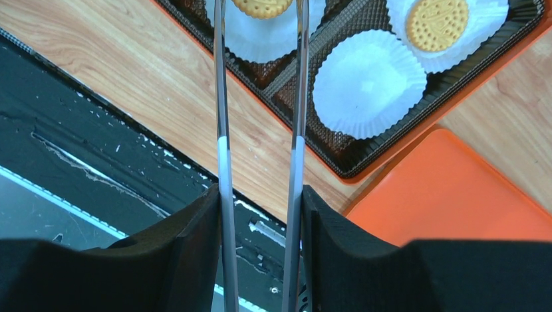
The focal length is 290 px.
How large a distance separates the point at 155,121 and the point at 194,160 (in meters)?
0.053

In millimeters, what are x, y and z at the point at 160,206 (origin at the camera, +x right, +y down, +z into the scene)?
(-128, 56, 315)

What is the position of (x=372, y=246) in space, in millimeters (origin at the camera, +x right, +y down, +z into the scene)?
(24, 23, 72)

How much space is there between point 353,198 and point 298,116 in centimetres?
20.3

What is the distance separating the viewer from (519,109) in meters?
0.282

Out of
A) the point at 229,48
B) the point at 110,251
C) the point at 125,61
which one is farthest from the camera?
the point at 125,61

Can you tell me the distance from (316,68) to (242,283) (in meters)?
0.271

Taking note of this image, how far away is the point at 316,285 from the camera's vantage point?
0.098 meters

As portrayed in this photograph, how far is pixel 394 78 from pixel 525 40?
91mm

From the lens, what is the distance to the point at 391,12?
233mm

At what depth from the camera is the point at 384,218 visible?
0.326 m

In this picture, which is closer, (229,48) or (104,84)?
(229,48)

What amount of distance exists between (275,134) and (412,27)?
0.498 ft

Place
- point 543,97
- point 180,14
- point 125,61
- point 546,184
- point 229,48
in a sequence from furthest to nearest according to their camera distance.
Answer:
point 546,184
point 543,97
point 125,61
point 229,48
point 180,14

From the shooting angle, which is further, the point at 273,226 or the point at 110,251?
the point at 273,226

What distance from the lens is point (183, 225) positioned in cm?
9.1

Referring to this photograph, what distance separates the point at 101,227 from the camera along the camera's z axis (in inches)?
12.72

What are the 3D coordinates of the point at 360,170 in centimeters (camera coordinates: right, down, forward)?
(7.4, 1.3, 25.1)

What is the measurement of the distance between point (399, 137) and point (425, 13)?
0.104 m

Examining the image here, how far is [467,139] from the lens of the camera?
29.3 cm

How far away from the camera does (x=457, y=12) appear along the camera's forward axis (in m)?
0.234

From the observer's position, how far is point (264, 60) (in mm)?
237

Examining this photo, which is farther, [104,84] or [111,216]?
[111,216]
